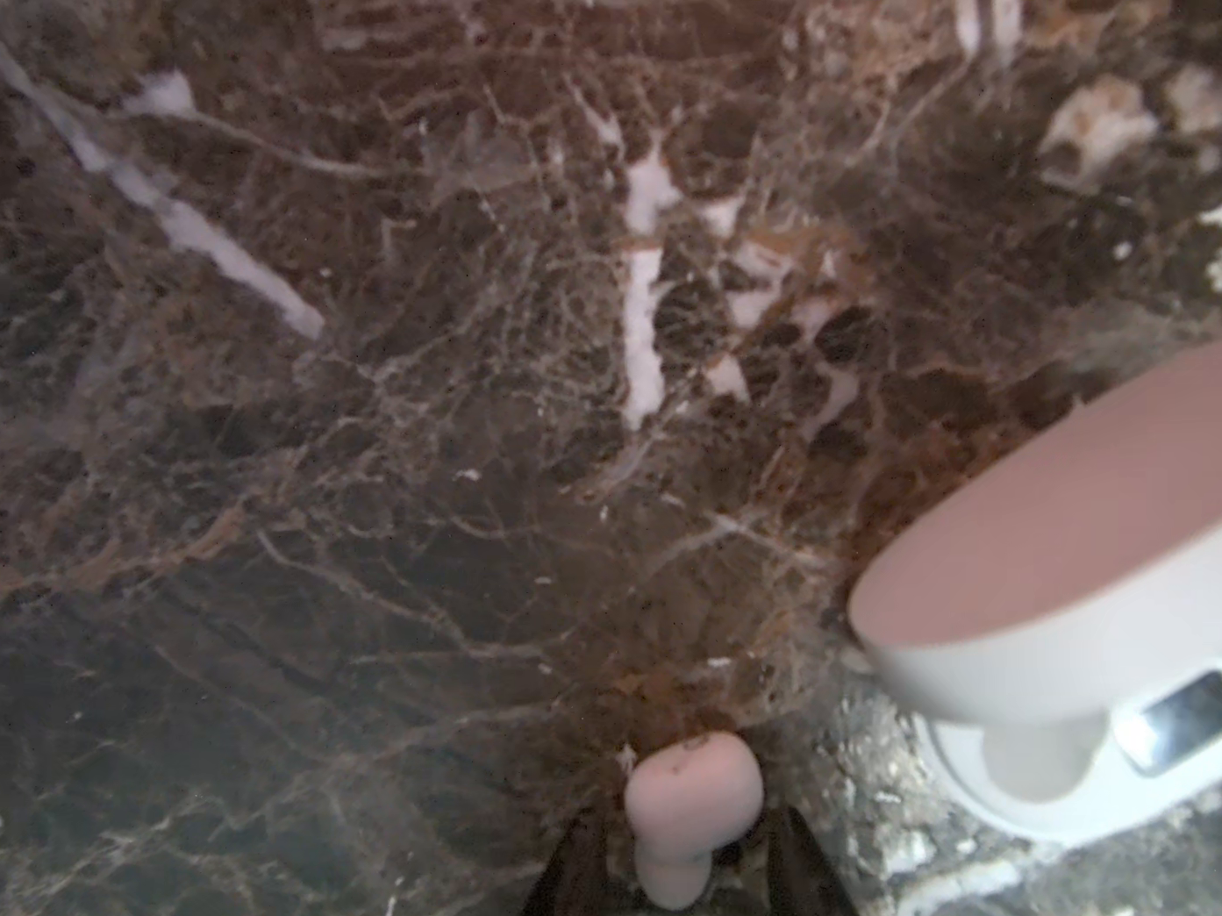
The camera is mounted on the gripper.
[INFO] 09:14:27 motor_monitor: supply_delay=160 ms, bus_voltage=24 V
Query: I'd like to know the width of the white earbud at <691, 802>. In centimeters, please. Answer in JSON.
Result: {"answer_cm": 2.2}
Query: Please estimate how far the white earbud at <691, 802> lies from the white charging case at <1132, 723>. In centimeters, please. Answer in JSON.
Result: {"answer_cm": 6.2}
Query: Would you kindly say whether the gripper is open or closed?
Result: The gripper is partly open, with its two fingers apart.
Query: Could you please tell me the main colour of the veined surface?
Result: The veined surface is mainly dark brown.
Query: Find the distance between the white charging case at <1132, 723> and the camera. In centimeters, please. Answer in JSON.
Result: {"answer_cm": 7.7}
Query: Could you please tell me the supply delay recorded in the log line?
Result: The recorded supply delay is 160 ms.
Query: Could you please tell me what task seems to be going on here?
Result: Handling an earbud near its case
